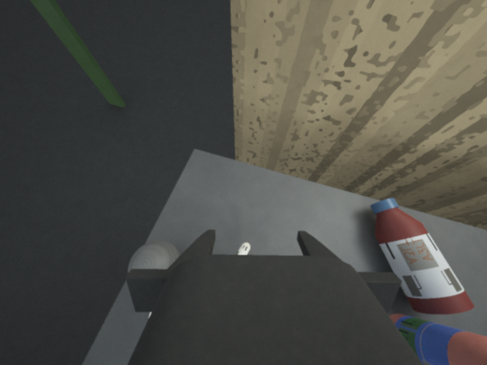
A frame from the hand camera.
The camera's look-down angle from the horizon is 64°.
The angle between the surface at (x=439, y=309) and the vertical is 44°.
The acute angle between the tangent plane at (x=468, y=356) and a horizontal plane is 68°.
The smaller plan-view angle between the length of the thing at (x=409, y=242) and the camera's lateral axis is 78°.
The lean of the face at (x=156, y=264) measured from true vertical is 67°.
